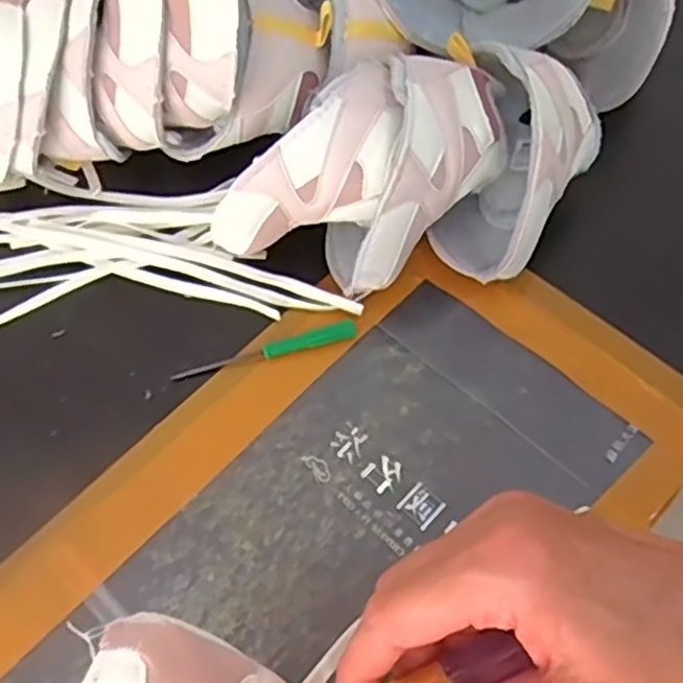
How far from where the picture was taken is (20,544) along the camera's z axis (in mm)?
343

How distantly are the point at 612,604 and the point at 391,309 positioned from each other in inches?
8.72

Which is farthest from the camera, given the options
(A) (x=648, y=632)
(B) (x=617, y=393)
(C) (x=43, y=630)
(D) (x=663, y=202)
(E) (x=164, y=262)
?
(D) (x=663, y=202)

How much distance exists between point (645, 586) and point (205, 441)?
0.220 m

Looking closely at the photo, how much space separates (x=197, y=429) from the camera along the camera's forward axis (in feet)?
1.193

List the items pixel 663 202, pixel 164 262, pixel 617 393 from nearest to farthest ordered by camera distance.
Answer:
1. pixel 617 393
2. pixel 164 262
3. pixel 663 202

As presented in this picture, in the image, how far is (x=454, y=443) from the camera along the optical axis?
0.356 meters

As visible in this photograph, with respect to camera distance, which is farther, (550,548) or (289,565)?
(289,565)

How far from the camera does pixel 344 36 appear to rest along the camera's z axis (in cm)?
40.6

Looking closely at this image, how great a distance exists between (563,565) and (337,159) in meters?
0.224

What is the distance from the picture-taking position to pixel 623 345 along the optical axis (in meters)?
0.380

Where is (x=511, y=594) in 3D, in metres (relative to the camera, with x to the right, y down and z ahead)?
(0.046, 0.069, 0.198)

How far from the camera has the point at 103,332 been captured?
398 mm

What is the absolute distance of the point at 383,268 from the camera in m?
0.375

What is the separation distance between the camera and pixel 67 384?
15.09 inches

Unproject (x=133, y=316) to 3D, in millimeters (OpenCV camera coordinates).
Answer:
(-115, -14, 403)

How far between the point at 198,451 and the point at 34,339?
0.381ft

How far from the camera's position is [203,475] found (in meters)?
0.354

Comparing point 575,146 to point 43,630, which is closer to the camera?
point 43,630

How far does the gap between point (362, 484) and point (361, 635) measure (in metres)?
0.129

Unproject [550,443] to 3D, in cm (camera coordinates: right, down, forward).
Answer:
(10.2, 5.0, 35.6)

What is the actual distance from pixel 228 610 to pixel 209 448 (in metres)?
0.077

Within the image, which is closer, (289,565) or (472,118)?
(289,565)
